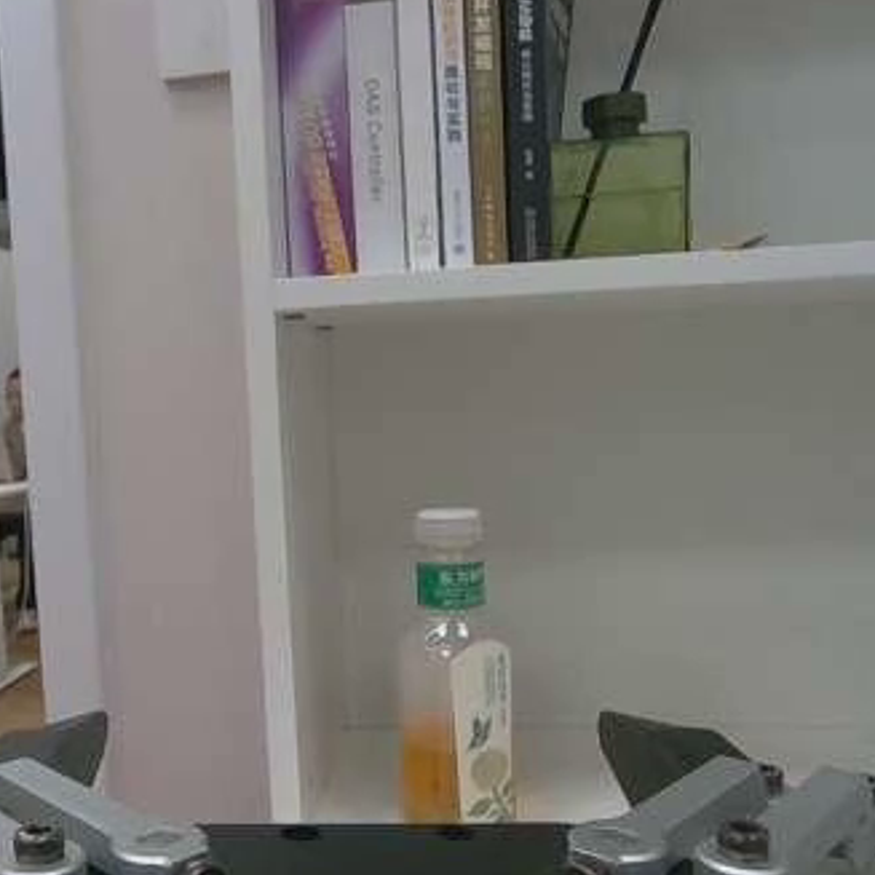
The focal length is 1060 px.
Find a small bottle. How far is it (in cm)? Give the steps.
Pixel: (453, 670)
Opposite edges: (399, 667), (509, 664)
Size in pixels = √((509 - 399)² + (667 - 664)²) = 110 px
Actual size ≈ 6.6 cm
Depth = focal length × actual size / size in pixels = 1060 × 6.6 / 110 = 63.6 cm
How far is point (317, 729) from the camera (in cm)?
71.4
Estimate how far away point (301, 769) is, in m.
0.64
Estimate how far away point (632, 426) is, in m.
0.82
